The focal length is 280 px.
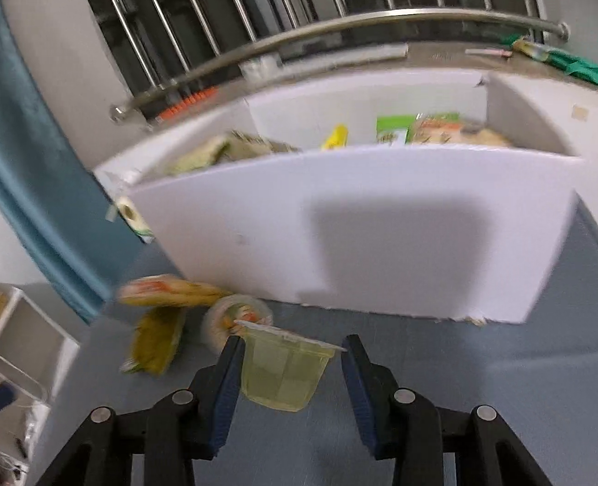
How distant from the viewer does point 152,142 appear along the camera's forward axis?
414 mm

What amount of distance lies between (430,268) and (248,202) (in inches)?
3.97

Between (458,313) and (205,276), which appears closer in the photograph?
(458,313)

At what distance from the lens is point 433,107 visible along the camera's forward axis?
0.24 m

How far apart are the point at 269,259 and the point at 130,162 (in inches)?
17.62

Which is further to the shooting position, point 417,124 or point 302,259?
point 417,124

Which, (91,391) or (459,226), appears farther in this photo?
(91,391)

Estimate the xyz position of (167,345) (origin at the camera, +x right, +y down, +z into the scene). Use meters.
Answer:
(-0.104, 0.079, 0.195)

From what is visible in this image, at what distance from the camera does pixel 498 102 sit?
17.3 centimetres

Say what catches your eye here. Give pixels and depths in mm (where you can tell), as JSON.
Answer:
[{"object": "yellow-green snack bag", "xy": [156, 344], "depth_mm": 190}, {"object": "white box", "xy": [365, 238], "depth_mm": 136}, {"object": "white shelf", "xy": [21, 335]}, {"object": "grey table", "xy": [506, 410], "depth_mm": 105}, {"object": "clear jelly cup", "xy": [282, 374]}, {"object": "orange snack bag", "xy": [168, 293], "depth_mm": 173}]

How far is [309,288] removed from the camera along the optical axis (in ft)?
0.61

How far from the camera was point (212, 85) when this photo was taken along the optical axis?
2.830 feet

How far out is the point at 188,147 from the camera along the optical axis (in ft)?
0.83

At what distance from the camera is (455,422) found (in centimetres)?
6.2

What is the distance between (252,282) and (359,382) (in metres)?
0.14

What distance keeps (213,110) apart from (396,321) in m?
0.35

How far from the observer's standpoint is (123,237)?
0.58 metres

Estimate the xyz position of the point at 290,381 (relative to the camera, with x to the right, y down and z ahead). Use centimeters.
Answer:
(-0.3, 5.6, 10.4)
